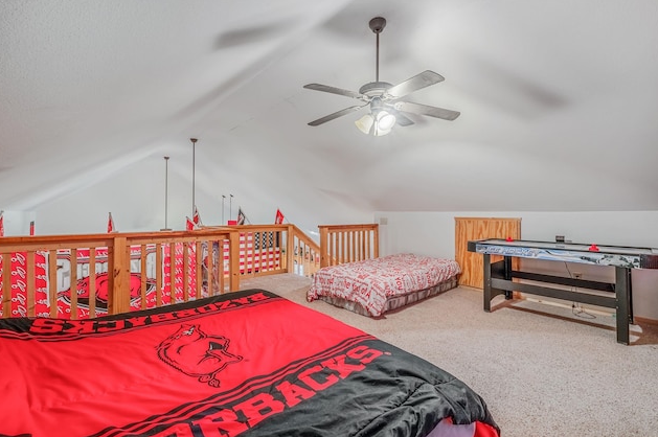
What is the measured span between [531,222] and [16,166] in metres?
5.43

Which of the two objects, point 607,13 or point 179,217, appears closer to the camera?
point 607,13

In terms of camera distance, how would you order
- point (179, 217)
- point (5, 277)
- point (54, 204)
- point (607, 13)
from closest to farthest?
point (607, 13) → point (5, 277) → point (54, 204) → point (179, 217)

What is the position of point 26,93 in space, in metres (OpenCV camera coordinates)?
(-1.36, -0.56, 1.41)

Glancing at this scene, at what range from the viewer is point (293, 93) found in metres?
3.48

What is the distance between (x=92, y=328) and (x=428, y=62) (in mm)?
2966

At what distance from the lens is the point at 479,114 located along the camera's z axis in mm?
2911

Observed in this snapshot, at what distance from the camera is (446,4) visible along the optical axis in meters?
2.03

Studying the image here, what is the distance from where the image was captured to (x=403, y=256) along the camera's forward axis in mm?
4988

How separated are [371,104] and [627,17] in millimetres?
1533

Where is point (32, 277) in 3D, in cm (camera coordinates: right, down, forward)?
(-219, 44, 232)

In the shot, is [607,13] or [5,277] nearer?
[607,13]

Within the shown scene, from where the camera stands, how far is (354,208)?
6.06 meters

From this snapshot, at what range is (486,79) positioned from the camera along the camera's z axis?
8.32ft

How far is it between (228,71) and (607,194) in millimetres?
3885

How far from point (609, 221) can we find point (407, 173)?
2303 mm

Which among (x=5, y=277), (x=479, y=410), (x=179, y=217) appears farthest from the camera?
(x=179, y=217)

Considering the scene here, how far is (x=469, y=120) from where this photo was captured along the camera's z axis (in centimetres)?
303

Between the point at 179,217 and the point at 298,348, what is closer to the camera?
the point at 298,348

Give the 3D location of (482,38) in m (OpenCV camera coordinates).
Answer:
(1.09, -1.28, 2.21)

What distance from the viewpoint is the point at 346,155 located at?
4418 mm

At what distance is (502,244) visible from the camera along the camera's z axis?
11.7 ft

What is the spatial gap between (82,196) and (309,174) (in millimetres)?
5835
